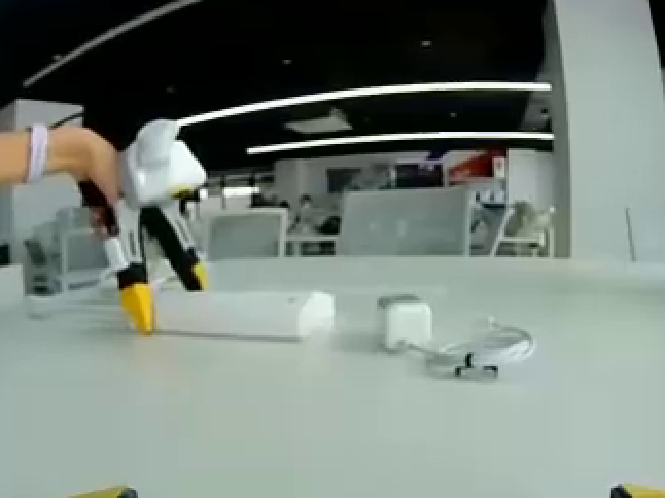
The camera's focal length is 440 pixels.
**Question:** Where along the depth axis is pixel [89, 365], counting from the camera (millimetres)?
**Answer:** 331 millimetres

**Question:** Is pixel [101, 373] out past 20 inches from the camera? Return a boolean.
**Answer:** False

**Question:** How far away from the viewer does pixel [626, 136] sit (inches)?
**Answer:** 114.9 inches

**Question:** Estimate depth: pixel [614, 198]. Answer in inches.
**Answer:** 117.8 inches

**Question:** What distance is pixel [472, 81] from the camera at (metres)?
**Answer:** 4.532 metres

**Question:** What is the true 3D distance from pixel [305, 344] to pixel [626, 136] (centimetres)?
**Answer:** 367.8 centimetres

